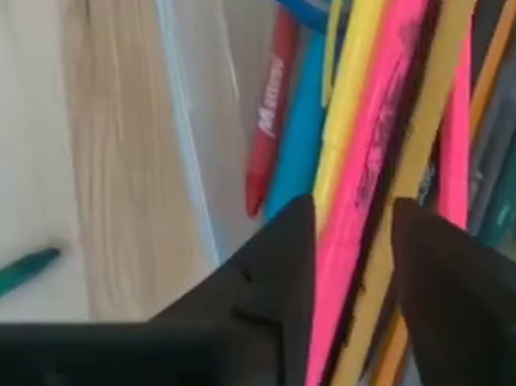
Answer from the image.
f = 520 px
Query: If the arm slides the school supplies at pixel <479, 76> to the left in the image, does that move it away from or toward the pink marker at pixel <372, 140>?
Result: toward
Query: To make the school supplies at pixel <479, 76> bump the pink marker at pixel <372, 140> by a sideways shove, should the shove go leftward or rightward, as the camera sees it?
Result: leftward
